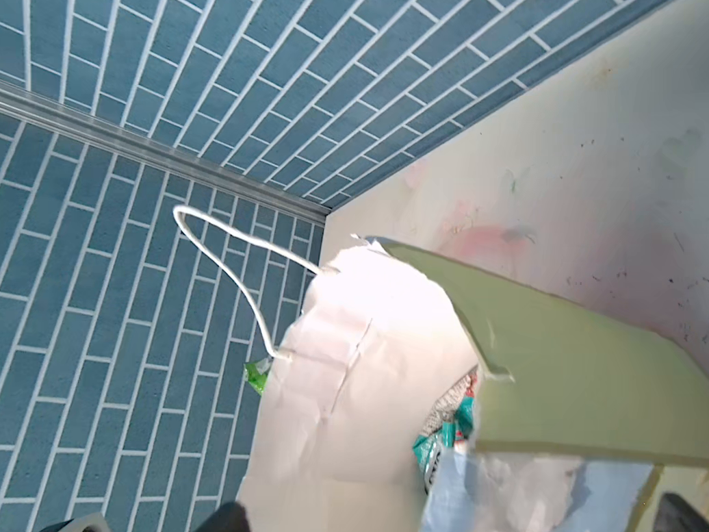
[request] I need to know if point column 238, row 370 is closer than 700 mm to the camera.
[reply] No.
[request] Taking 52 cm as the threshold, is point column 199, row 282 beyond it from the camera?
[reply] Yes.
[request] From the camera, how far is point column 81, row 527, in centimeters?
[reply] I'd say 39.6 cm.
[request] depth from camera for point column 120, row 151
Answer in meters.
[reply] Its depth is about 0.894 m.
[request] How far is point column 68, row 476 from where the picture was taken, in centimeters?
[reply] It's about 79.7 cm away.
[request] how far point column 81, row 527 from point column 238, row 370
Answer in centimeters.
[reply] It comes to 53.8 cm.
